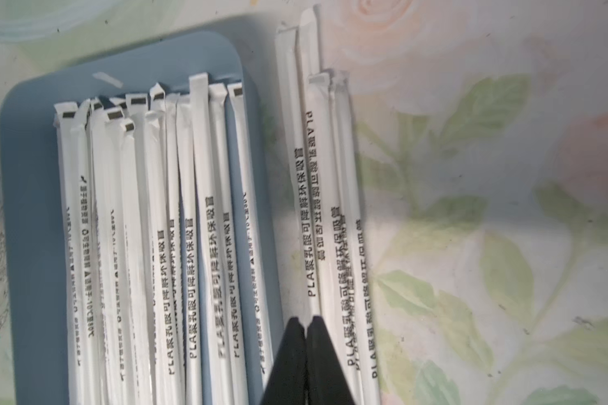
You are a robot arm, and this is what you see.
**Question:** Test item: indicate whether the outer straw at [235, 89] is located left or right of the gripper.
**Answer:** Left, judging by the image.

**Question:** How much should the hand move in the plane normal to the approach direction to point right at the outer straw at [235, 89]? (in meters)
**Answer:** Move 0.043 m left and 0.047 m up.

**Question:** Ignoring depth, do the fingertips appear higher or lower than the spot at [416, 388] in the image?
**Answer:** The fingertips are higher in the image.

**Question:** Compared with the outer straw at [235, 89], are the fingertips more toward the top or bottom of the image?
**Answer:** The fingertips are nearer the bottom of the image than the outer straw at [235, 89].

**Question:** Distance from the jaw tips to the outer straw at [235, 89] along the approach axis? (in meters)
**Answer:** 0.132 m in the pointing direction.

